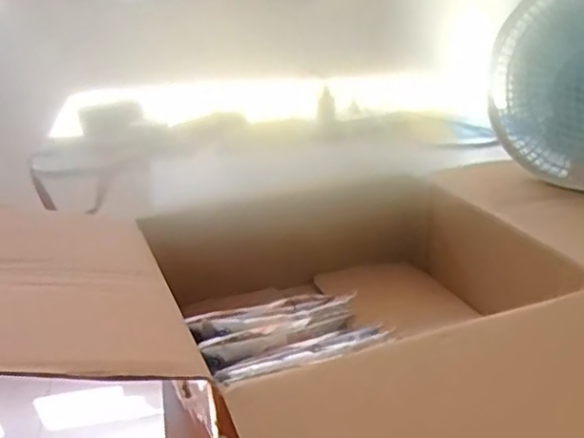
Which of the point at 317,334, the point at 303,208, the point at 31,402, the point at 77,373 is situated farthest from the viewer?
the point at 31,402

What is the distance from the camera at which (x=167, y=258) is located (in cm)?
64.2

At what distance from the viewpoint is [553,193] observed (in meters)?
0.69

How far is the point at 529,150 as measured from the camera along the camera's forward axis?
0.70 metres

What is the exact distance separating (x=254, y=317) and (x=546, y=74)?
426 millimetres

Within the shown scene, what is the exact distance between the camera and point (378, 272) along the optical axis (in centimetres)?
71.8

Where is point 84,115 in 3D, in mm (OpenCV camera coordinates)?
(-487, -242, 1591)

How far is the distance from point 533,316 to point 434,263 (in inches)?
9.89

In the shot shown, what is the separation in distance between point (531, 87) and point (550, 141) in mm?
64

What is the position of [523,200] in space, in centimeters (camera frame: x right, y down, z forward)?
(23.6, -1.9, 67.5)

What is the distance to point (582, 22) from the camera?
68.0cm

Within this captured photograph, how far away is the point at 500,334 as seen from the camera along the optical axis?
445mm

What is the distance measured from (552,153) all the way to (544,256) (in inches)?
7.07

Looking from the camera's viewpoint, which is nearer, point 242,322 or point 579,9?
point 242,322

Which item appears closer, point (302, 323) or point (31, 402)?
point (302, 323)

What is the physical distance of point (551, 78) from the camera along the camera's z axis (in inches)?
27.69

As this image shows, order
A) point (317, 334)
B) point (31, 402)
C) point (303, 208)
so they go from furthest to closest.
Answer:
point (31, 402) → point (303, 208) → point (317, 334)

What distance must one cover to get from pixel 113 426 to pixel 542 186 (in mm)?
1381

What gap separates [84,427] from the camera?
5.719 ft

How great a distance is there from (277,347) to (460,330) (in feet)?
0.42

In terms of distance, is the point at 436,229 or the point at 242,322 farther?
the point at 436,229

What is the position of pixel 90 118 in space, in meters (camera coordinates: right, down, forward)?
(-0.471, -0.234, 1.583)

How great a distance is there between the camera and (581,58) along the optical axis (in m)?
0.67
